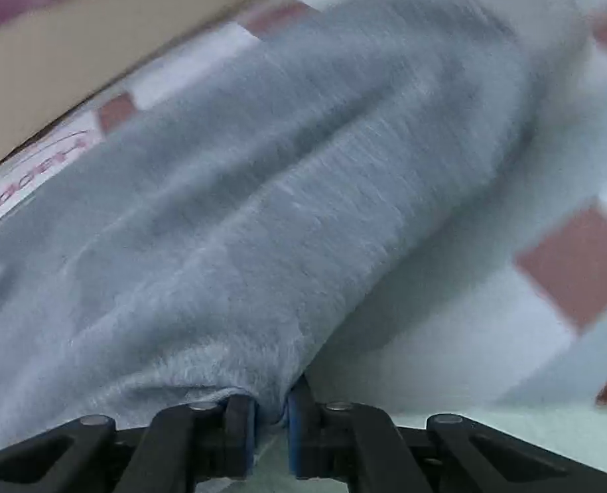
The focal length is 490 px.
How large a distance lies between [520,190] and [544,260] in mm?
48

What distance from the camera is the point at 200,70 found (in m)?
0.447

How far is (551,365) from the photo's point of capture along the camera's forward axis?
0.202 m

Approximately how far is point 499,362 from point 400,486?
6.54 inches

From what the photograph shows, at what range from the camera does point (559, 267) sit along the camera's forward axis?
22.9 centimetres

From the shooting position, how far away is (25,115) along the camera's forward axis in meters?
0.469

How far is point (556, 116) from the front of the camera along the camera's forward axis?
11.23 inches

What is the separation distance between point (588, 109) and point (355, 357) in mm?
225

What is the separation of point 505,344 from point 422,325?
4.2 centimetres

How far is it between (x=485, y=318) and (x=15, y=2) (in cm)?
47.7

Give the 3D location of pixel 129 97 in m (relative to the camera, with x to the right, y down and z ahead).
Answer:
(-0.171, -0.151, 0.459)

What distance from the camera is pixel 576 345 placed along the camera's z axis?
20.3 cm

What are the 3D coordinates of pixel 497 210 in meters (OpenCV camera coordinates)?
(0.107, -0.020, 0.258)

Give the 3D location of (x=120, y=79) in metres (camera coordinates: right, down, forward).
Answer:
(-0.197, -0.184, 0.493)

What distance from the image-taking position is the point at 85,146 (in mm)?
435

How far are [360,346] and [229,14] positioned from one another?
42.0 cm

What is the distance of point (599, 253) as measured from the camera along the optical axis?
0.739 ft

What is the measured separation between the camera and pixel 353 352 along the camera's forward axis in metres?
0.235
